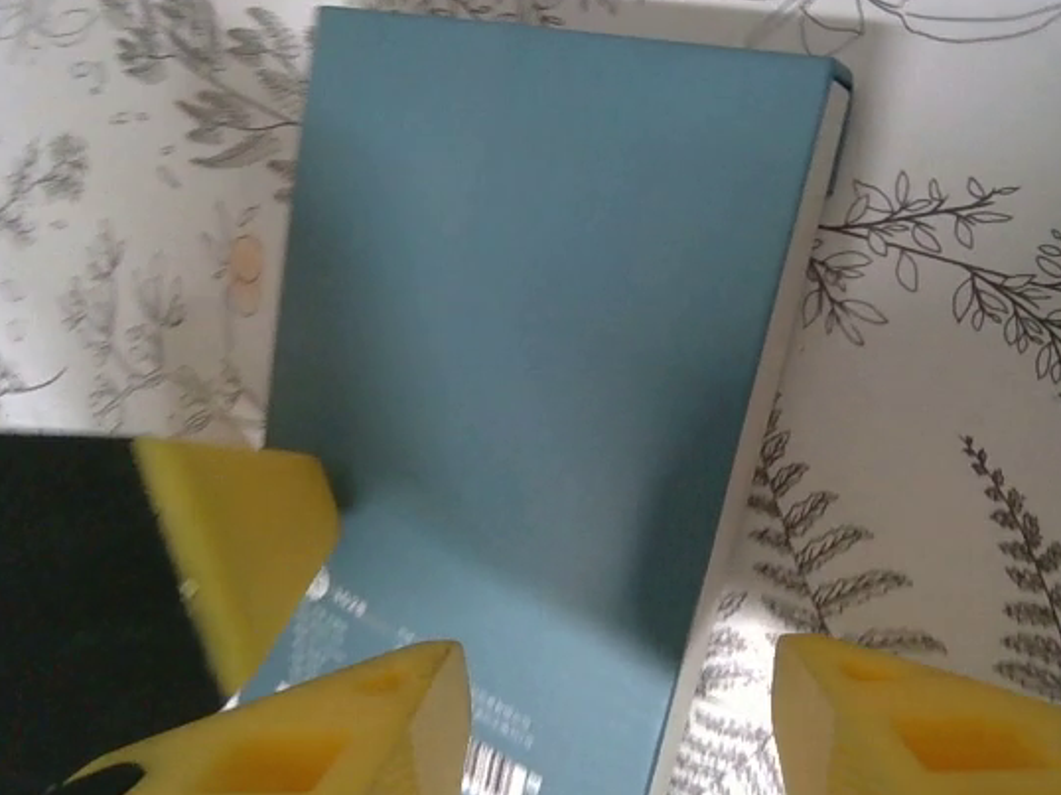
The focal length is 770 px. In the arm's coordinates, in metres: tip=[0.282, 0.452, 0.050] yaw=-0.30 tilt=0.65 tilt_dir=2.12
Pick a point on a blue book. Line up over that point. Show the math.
Blue book: at (555, 227)
Going straight down, the gripper lands at: (678, 631)
Gap right in the picture ≈ -0.017 m
Gap up in the picture ≈ 0.056 m
Picture right, in the arm's axes = (cos(yaw), sin(yaw)) = (cos(-0.30), sin(-0.30)) = (0.955, -0.296)
Picture up, in the arm's axes = (-sin(yaw), cos(yaw)) = (0.296, 0.955)
Move = gap right × picture right + gap up × picture up = -0.017 × (0.955, -0.296) + 0.056 × (0.296, 0.955) = (0.000, 0.059) m
Goal = tip + move = (0.282, 0.452) + (0.000, 0.059) = (0.282, 0.511) m
Distance to move = √(0.000² + 0.059²) = 0.059 m
Lined up already (within 0.02 m)? 0.059 ≥ 0.02, so no
